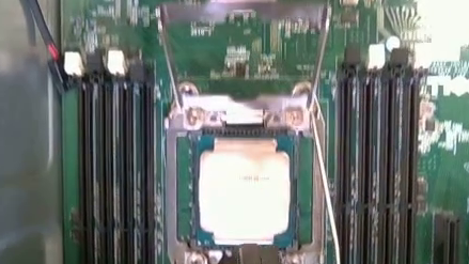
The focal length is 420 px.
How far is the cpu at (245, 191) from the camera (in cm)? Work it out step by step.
True size ~ 4.3 cm
Edge pixels: (198, 191), (290, 191)
Size in the image = 290 - 198 = 92 px
Distance = focal length * true size / size in the image = 420 * 4.3 / 92 = 19.6 cm
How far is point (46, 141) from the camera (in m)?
0.201
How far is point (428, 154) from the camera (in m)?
0.201
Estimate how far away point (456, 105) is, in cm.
19.9
